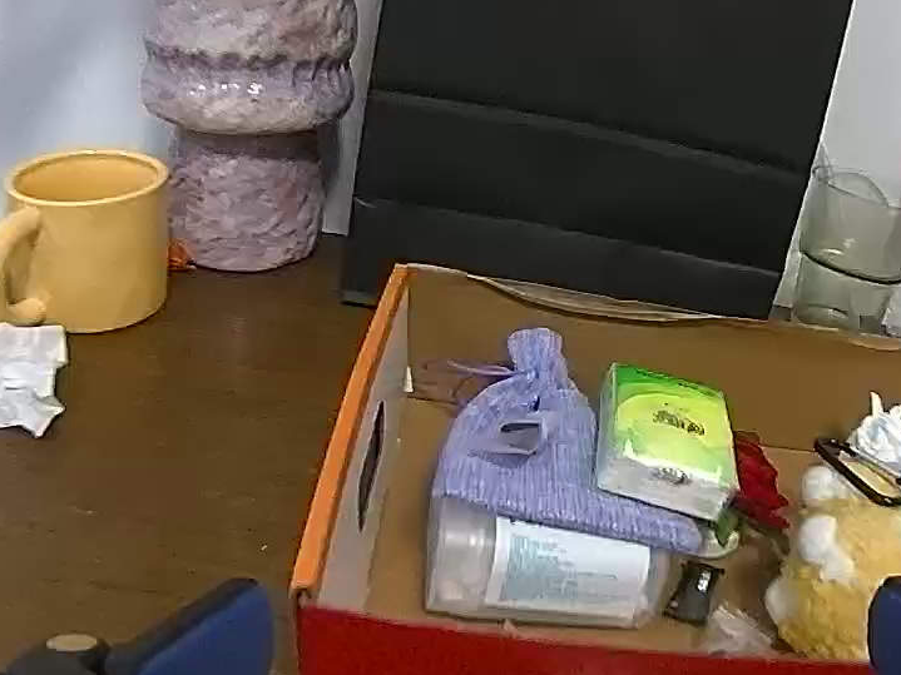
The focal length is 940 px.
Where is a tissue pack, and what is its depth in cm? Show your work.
Pixel: (664, 440)
Edges: (599, 425), (734, 462)
Size in the image = sqrt((734 - 599)^2 + (462 - 425)^2) = 140 px
True size: about 5.2 cm
Depth = focal length * true size / size in the image = 940 * 5.2 / 140 = 34.9 cm
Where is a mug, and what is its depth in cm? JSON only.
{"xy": [82, 242], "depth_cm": 43.2}
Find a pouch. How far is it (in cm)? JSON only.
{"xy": [523, 440], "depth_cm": 35.0}
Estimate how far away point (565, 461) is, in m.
0.341
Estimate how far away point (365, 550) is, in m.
0.337
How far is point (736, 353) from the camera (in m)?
0.453
